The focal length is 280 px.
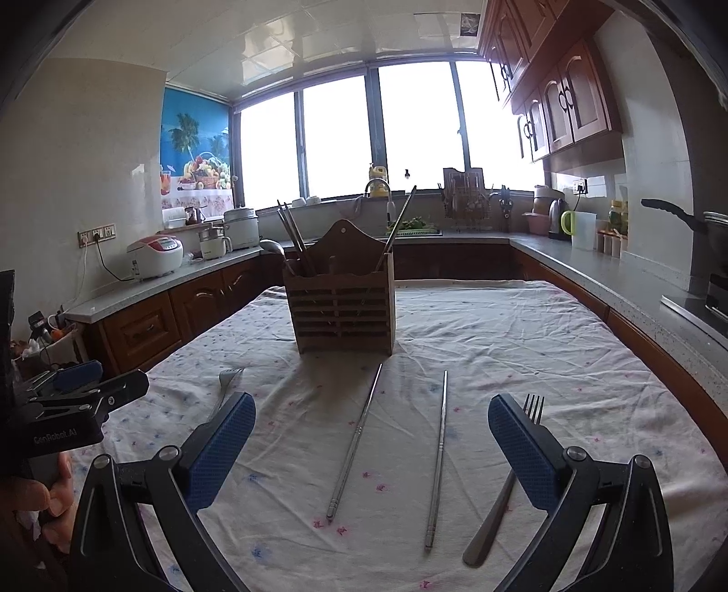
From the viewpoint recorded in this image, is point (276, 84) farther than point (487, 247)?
Yes

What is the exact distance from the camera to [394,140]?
6.077ft

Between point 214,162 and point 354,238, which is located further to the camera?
point 214,162

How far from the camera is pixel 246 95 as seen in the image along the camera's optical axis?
186.6 cm

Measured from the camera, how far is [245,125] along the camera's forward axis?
6.645 feet

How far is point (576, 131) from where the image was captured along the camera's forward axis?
2.367ft

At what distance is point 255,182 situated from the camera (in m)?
2.214

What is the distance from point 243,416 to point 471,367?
29.8cm

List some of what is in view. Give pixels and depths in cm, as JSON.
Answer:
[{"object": "wooden utensil holder", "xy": [342, 305], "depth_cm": 37.3}, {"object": "kettle", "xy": [555, 217], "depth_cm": 119.0}]

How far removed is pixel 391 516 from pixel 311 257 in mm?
360

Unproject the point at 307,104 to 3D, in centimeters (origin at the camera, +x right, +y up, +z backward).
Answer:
(-53.7, 177.8, -187.9)

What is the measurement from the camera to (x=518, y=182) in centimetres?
171.0

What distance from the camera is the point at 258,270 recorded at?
1.597 m

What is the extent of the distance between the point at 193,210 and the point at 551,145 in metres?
2.266

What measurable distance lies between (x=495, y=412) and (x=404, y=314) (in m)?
0.422

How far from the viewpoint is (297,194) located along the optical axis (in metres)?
2.175

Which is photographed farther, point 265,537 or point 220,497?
point 220,497

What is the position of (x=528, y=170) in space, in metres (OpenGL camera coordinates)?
(1.187, 1.060, -1.654)
